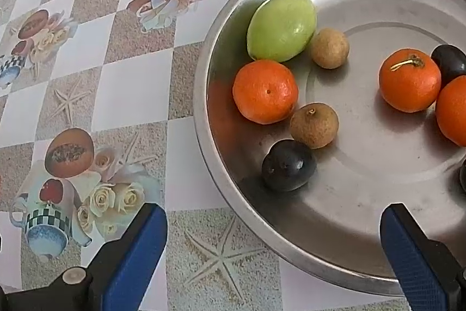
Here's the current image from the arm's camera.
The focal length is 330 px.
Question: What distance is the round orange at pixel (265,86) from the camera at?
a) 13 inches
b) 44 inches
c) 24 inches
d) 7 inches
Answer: d

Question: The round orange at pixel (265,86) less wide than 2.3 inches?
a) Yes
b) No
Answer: a

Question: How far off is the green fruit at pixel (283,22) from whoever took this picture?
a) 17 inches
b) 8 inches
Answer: b

